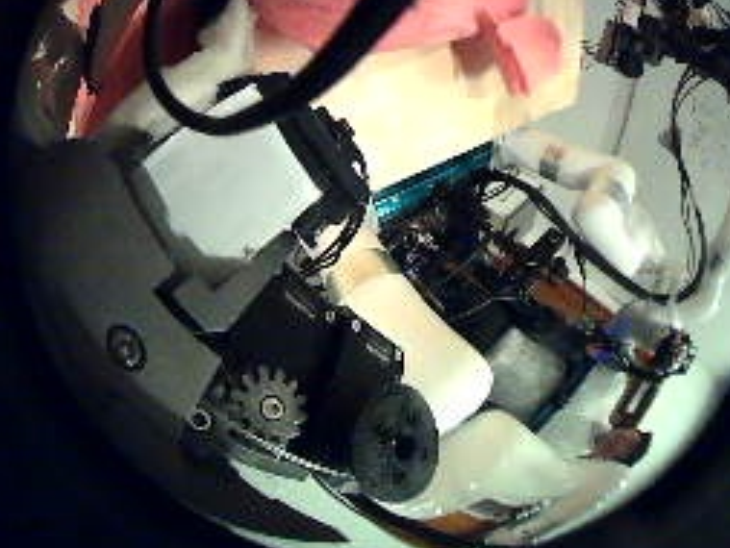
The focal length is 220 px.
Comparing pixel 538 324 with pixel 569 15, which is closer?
pixel 569 15

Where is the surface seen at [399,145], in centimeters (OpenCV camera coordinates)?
(4.4, -16.8, 25.6)

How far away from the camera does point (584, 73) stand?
0.36m

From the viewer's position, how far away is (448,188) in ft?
1.41

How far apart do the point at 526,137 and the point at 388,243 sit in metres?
0.39

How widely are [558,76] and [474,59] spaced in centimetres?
35.1

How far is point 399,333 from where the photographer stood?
0.21 meters

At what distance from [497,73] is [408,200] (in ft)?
0.96

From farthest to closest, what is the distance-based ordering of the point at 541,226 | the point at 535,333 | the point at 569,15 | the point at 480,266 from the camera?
the point at 541,226, the point at 480,266, the point at 535,333, the point at 569,15

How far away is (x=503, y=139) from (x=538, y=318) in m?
0.56

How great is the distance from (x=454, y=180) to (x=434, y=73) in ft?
0.88

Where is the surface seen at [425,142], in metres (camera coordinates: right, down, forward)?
(0.086, -0.184, 0.266)

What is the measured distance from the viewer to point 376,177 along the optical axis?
0.929 ft

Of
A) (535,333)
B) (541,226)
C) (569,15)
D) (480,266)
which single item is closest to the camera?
(569,15)

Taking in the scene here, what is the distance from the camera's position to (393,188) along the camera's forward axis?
37.0cm

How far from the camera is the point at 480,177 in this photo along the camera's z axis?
0.45m

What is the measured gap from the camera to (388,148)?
0.831 ft

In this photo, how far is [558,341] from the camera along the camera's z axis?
0.53 m

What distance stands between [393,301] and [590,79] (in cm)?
126.3

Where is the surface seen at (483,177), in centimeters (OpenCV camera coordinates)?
(28.8, -21.5, 44.4)

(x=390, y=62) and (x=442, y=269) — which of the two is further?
(x=442, y=269)

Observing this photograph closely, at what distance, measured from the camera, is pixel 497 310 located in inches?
26.30

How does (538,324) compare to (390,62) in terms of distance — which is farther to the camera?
(538,324)
